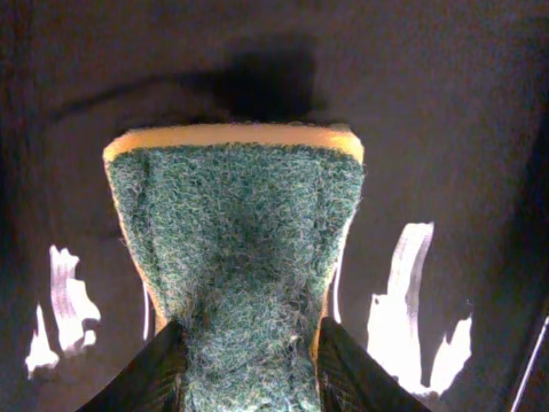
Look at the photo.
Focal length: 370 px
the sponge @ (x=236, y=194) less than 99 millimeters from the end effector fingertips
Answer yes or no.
Yes
